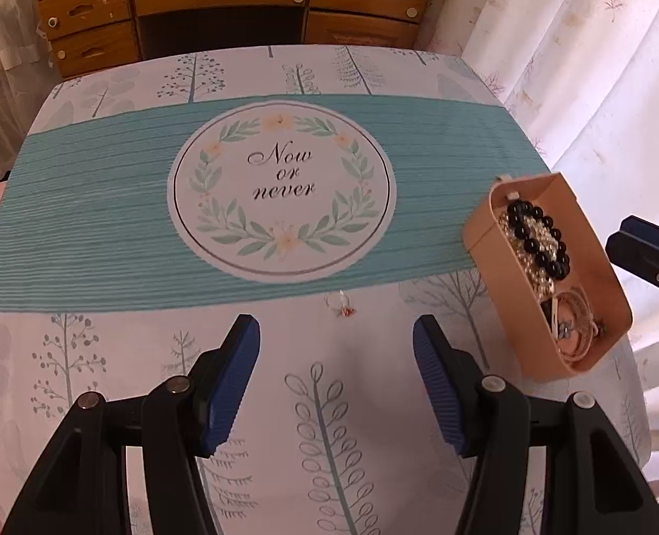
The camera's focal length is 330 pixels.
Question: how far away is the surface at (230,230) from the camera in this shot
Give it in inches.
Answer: 10in.

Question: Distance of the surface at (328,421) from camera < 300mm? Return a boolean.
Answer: True

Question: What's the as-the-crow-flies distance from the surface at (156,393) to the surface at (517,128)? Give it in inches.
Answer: 19in.

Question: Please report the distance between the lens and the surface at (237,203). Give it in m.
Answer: 0.26m.

